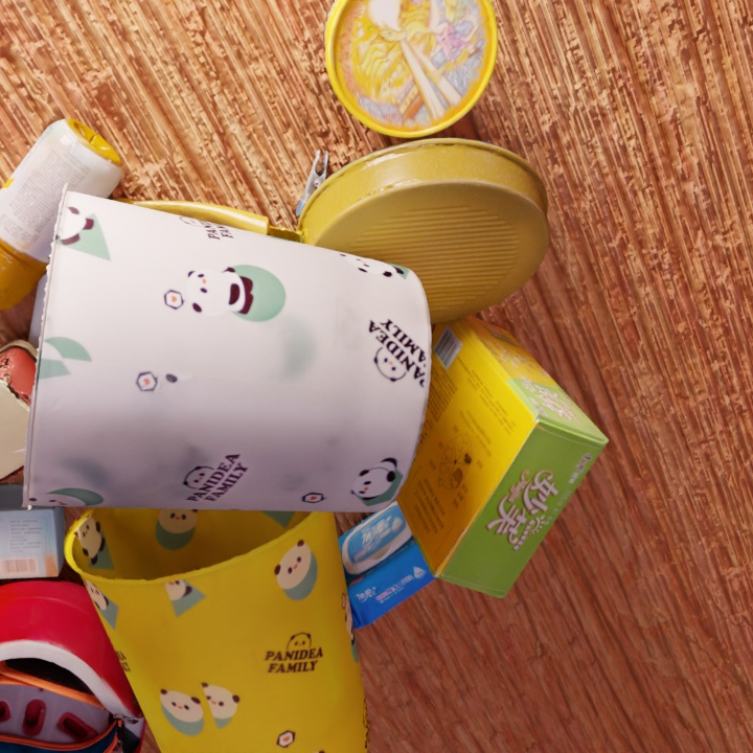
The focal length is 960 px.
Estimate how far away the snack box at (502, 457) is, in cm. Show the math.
Edges: (552, 378), (429, 567)
Real span ≈ 18.9 cm
Span in pixels = √((552 − 429)² + (567 − 378)²) = 225 px
Distance from the camera = focal length × real span / span in pixels = 960 × 18.9 / 225 = 80.6 cm
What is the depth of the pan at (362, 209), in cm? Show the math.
Edges: (137, 203), (547, 247)
Real span ≈ 33.0 cm
Span in pixels = √((547 − 137)² + (247 − 203)²) = 412 px
Distance from the camera = focal length × real span / span in pixels = 960 × 33.0 / 412 = 76.9 cm
